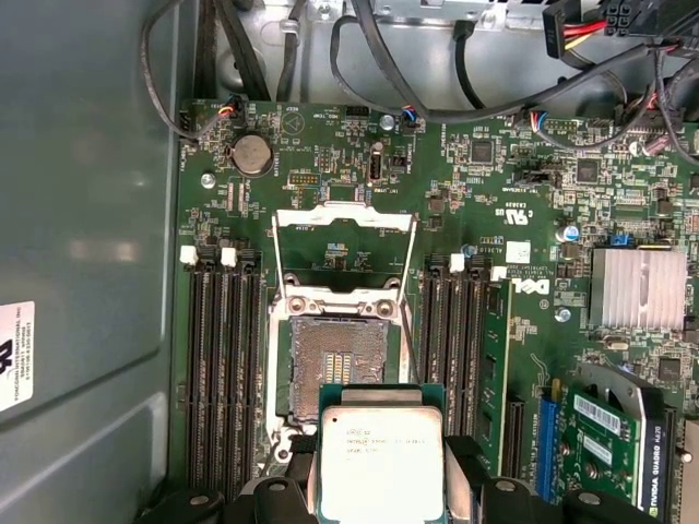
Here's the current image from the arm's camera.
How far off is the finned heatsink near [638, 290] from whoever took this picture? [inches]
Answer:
8.7 in.
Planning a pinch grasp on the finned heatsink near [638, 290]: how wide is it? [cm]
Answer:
4.6 cm.
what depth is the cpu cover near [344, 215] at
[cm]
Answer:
22.6 cm.
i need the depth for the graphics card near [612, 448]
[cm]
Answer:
17.6 cm.
